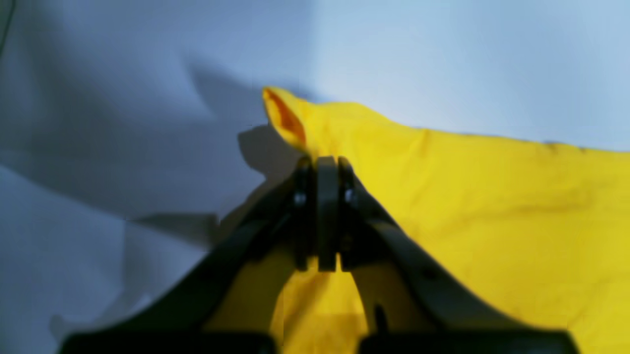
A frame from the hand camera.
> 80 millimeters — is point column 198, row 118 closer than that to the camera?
No.
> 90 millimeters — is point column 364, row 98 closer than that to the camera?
No.
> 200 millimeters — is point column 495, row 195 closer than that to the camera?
Yes.
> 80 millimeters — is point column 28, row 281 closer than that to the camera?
No.
